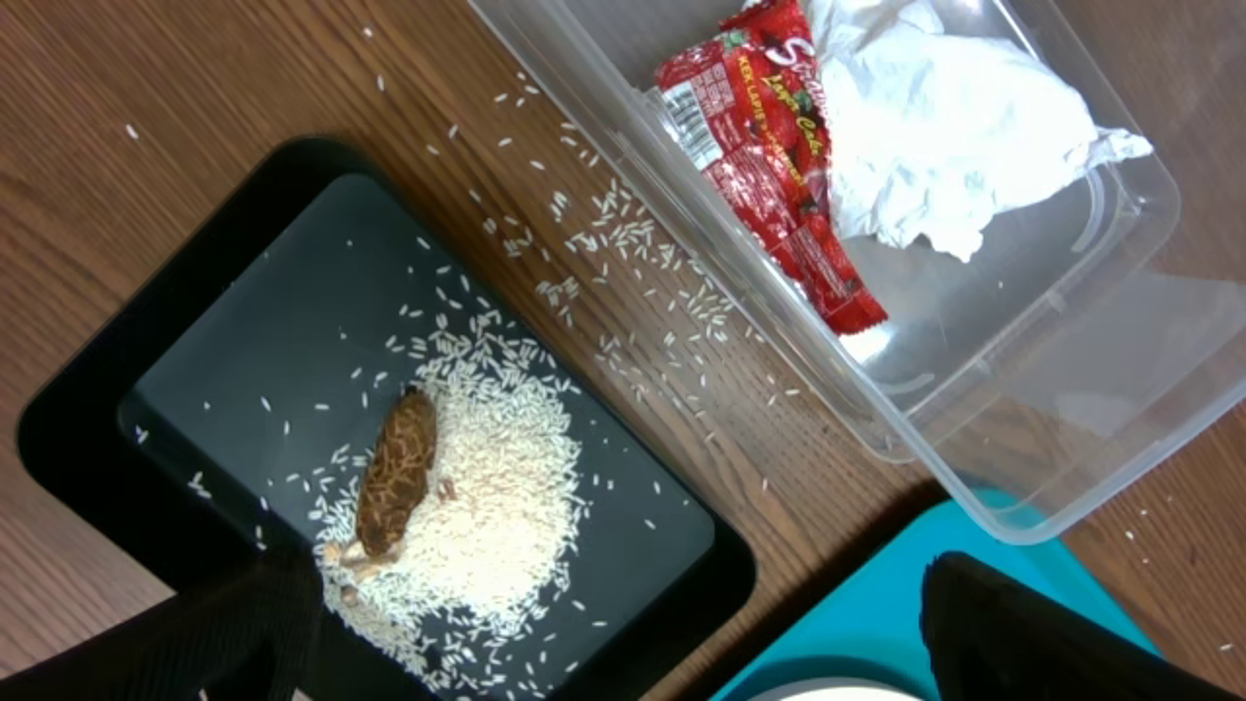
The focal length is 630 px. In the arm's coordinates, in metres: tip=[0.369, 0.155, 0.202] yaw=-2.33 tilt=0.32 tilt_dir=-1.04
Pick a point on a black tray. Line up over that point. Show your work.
Black tray: pixel (187, 351)
Where the gripper would land: (584, 359)
Offset right in the picture: about -0.178 m
Offset up in the picture: about 0.005 m
Picture right, in the arm's axes = (cos(yaw), sin(yaw)) = (cos(-2.33), sin(-2.33)) = (-0.688, -0.725)
Picture up, in the arm's axes = (-sin(yaw), cos(yaw)) = (0.725, -0.688)
Move = offset right * picture right + offset up * picture up = -0.178 * (-0.688, -0.725) + 0.005 * (0.725, -0.688) = (0.126, 0.126) m
Target = tip + move = (0.369, 0.155) + (0.126, 0.126) = (0.495, 0.281) m
Distance to move = sqrt(0.126^2 + 0.126^2) = 0.178 m
Lined up to begin with (within 0.02 m)? 0.178 >= 0.02, so no
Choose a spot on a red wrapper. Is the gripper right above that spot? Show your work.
Red wrapper: pixel (742, 88)
Where the gripper would land: (584, 359)
Offset right in the picture: about 0.060 m
Offset up in the picture: about 0.114 m
Picture right, in the arm's axes = (cos(yaw), sin(yaw)) = (cos(-2.33), sin(-2.33)) = (-0.688, -0.725)
Picture up, in the arm's axes = (-sin(yaw), cos(yaw)) = (0.725, -0.688)
Move = offset right * picture right + offset up * picture up = 0.060 * (-0.688, -0.725) + 0.114 * (0.725, -0.688) = (0.041, -0.122) m
Target = tip + move = (0.369, 0.155) + (0.041, -0.122) = (0.410, 0.033) m
Distance to move = sqrt(0.041^2 + (-0.122)^2) = 0.129 m
Lined up (within 0.02 m)? 0.129 >= 0.02, so no
